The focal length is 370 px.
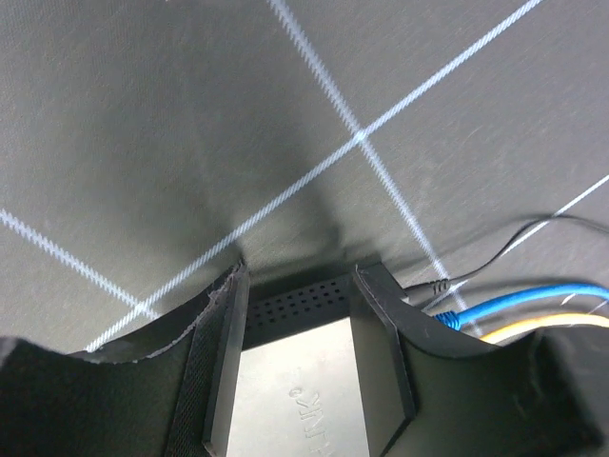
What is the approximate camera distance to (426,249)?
176 millimetres

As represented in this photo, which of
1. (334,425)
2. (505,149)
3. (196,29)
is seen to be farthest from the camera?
(334,425)

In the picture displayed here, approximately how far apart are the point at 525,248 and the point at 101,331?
206 mm

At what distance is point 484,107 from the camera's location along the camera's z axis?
14.7 cm

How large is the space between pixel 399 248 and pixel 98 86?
0.13 metres

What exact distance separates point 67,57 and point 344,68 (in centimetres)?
8.3

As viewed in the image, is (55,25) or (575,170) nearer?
(55,25)

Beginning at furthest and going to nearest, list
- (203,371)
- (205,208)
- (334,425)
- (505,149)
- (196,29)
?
(334,425) > (505,149) > (205,208) > (196,29) > (203,371)

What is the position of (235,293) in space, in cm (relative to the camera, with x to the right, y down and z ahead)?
(-2.4, 2.1, 12.6)

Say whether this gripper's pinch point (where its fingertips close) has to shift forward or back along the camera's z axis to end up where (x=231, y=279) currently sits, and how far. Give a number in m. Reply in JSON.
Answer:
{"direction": "back", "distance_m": 0.019}

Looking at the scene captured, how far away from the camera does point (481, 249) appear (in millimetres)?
186

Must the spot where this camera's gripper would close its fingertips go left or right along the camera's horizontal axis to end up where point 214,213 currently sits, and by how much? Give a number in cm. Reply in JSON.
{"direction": "left", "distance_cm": 3.0}

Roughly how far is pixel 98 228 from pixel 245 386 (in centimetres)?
8.3

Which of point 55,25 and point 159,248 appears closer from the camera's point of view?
point 55,25

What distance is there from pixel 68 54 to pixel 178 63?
0.03 m

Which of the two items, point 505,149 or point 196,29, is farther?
point 505,149

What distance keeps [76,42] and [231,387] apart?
0.11 m

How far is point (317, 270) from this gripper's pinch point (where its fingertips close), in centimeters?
1.7

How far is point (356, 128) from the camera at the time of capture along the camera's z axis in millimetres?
136

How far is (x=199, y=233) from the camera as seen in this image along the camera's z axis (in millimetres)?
140

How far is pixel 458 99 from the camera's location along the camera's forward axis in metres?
0.14

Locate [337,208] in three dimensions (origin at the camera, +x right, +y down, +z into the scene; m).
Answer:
(0.013, -0.009, 0.151)

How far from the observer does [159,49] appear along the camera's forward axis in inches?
4.22

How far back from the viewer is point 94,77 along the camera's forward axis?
0.11m

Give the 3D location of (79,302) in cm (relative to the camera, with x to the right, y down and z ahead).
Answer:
(-8.5, 2.7, 14.0)

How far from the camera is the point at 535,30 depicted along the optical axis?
13.7cm

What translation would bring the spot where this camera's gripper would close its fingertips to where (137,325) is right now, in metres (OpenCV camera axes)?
(-0.065, 0.020, 0.003)
